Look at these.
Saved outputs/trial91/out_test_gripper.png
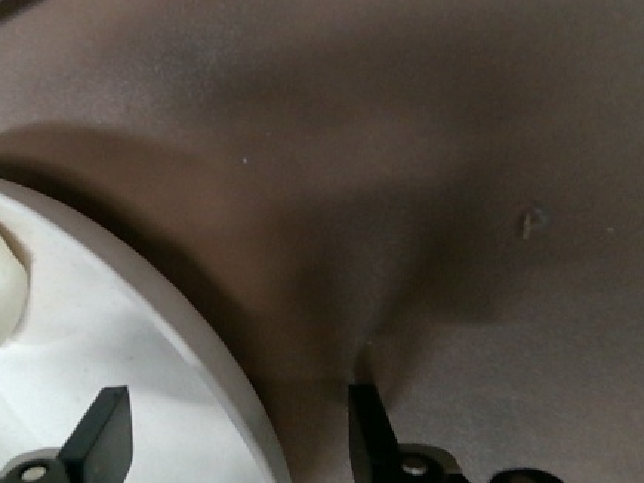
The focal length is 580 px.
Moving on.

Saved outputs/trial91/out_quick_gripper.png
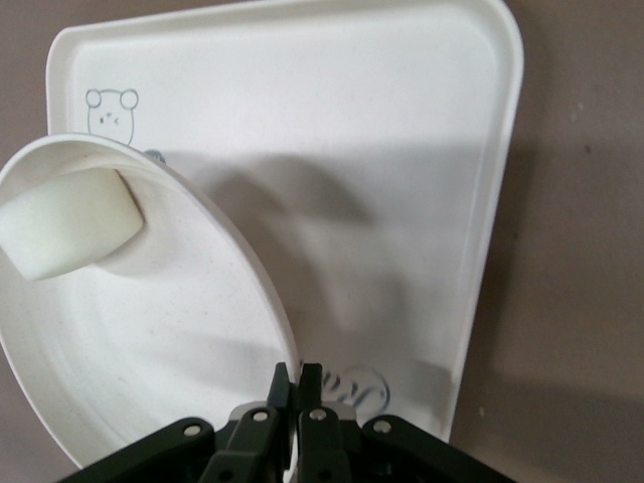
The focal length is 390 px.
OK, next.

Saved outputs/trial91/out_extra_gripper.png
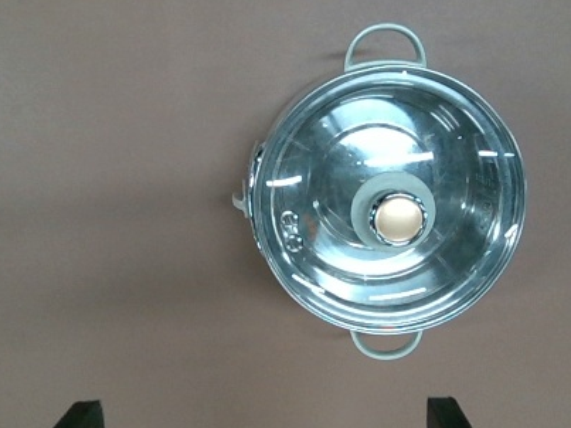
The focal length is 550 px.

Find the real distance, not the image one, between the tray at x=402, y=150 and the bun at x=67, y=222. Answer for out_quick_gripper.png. 15 cm.
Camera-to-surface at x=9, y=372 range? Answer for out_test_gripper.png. 23 cm.
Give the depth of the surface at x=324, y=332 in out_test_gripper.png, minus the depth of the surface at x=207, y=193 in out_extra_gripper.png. -47 cm.
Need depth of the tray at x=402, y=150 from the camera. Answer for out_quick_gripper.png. 16 cm.
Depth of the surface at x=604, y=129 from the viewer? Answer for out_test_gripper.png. 10 cm.
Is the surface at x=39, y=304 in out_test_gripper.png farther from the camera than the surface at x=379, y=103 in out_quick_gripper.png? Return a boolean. True
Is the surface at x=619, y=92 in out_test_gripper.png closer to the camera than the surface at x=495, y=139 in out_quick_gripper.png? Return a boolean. True
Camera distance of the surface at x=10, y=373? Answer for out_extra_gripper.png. 67 cm.
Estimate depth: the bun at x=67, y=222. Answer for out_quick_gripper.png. 17 cm.
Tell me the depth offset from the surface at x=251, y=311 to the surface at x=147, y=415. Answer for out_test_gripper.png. 4 cm.
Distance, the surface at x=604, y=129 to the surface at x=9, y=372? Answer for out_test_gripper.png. 23 cm.
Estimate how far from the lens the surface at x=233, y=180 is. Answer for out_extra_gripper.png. 61 cm.
